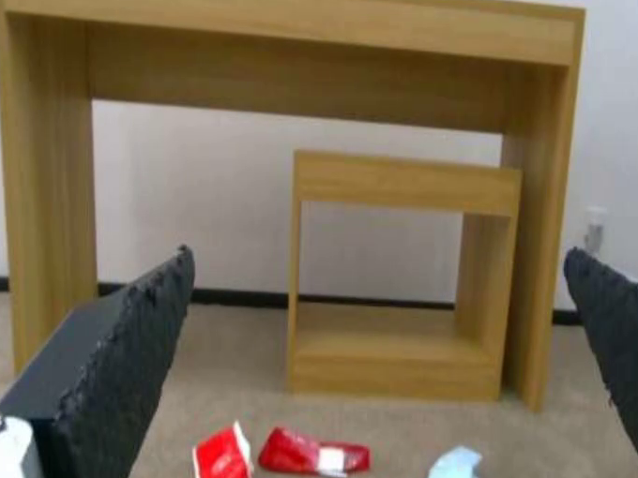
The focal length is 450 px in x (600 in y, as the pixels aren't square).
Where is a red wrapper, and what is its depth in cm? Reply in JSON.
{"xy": [289, 453], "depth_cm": 88.9}
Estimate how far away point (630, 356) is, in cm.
9.8
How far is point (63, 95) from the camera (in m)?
1.198
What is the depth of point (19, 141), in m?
1.030
